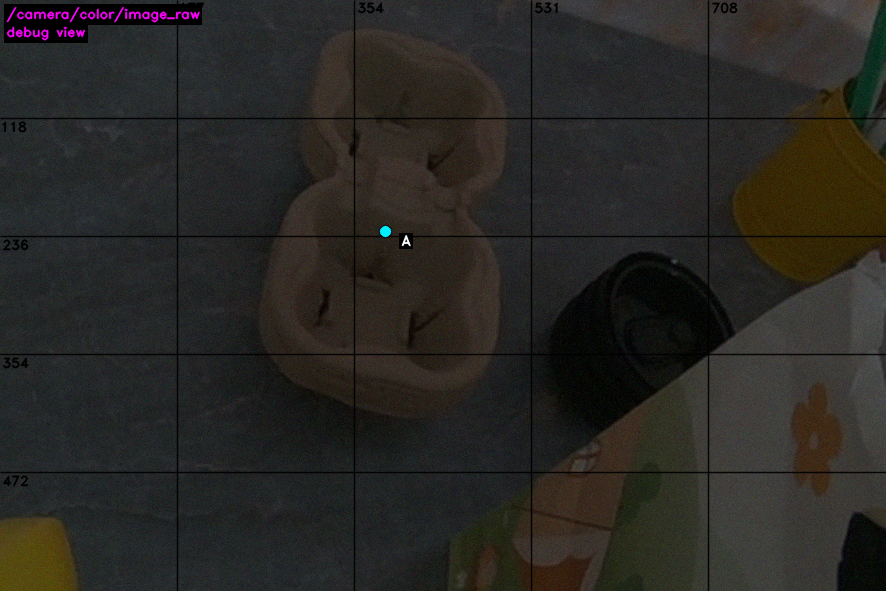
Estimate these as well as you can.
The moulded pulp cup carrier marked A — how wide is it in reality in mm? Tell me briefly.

Looks like 97 mm.

